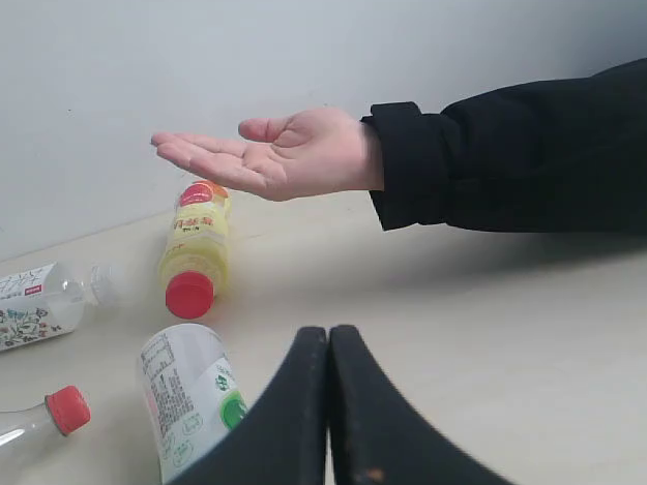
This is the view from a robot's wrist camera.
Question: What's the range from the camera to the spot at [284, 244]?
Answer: 548 millimeters

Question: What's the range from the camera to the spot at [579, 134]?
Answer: 326 millimeters

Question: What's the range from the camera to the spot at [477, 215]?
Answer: 349 millimeters

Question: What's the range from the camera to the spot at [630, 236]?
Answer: 426 millimeters

